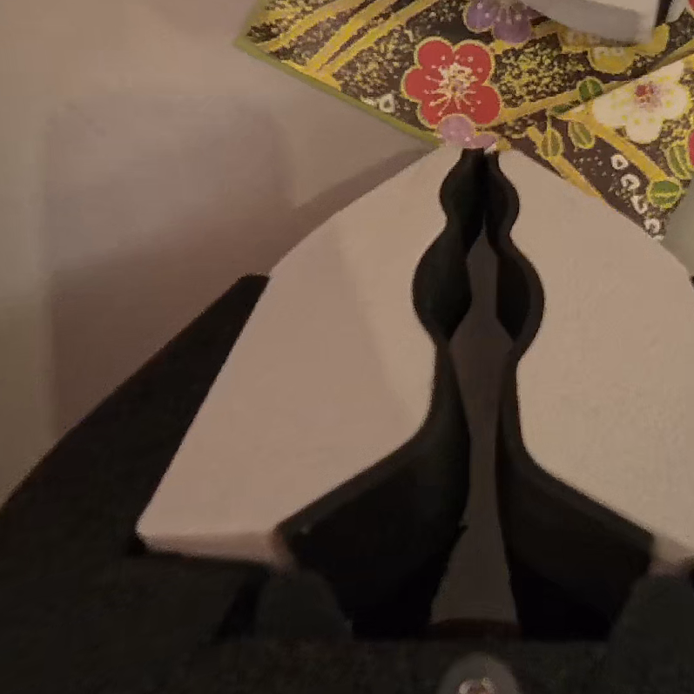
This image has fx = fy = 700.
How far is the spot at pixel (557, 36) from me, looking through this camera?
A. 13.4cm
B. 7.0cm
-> A.
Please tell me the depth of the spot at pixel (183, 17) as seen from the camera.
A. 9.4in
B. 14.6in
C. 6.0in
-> C.
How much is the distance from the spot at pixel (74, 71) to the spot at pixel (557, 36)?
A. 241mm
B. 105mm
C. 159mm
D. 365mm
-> B.
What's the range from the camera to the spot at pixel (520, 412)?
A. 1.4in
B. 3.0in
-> B.
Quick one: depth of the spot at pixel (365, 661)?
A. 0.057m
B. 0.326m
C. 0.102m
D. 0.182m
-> A.
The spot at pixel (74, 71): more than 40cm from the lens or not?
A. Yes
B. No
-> B.
